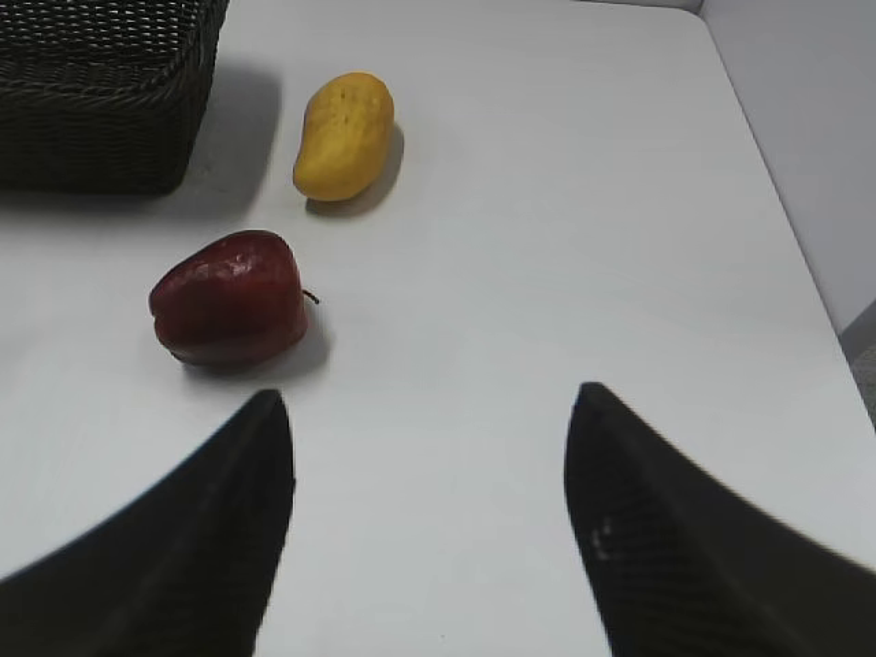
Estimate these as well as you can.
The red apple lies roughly 9.5 inches from the fingertips.
